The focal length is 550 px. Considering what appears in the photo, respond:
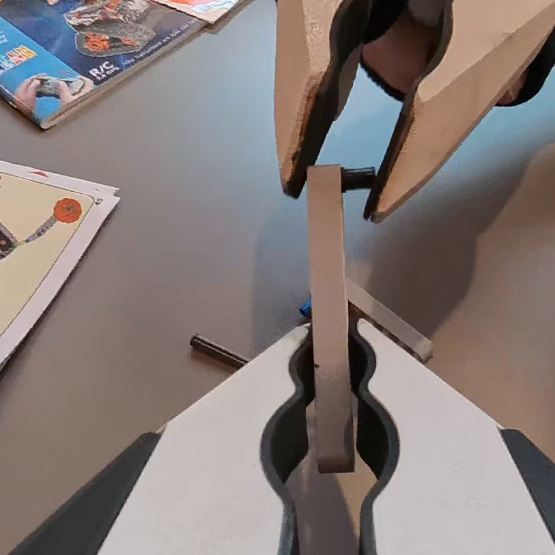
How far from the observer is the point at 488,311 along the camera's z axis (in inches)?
8.92

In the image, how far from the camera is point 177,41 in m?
0.351

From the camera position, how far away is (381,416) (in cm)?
9.5

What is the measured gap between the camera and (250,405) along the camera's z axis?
0.100 meters

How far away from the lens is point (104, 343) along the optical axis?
0.783 ft

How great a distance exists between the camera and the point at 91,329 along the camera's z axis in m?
0.244

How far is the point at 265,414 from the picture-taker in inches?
3.82
